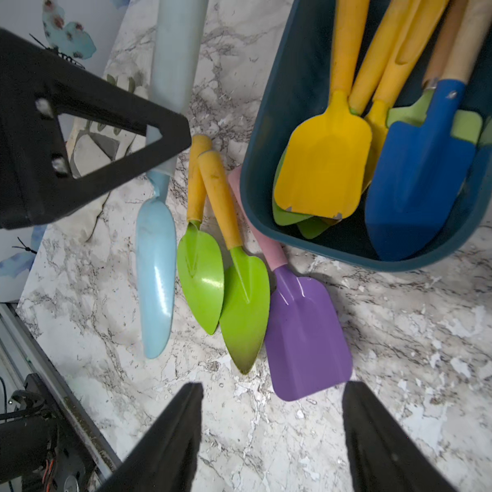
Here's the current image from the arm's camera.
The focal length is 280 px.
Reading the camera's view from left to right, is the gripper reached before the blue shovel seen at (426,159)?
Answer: yes
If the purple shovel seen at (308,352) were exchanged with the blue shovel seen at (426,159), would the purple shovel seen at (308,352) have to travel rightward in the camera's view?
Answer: yes
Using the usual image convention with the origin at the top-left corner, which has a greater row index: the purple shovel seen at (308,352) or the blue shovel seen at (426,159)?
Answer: the purple shovel
